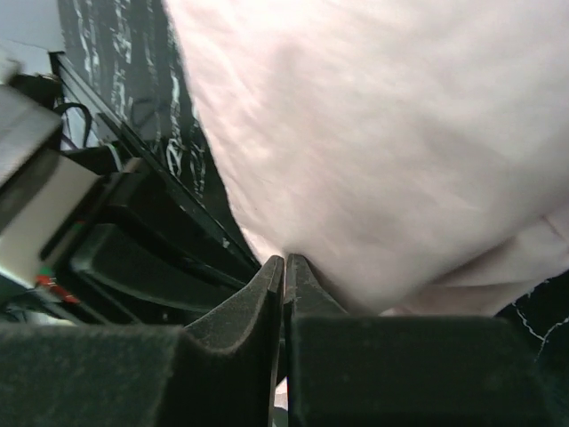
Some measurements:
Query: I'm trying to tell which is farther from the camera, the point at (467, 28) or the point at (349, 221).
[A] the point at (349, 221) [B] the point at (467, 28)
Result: A
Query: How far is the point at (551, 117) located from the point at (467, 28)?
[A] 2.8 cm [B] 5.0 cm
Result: A
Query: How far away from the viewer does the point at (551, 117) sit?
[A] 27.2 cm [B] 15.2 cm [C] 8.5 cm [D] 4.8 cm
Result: C
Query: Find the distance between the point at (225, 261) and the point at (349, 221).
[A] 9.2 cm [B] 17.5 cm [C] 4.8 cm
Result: A
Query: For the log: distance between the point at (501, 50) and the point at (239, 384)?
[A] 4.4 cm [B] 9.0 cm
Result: B
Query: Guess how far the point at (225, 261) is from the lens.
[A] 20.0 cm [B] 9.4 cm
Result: A
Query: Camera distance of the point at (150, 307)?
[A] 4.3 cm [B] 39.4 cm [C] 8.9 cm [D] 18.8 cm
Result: D
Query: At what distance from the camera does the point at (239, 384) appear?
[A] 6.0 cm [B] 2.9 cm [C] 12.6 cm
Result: A
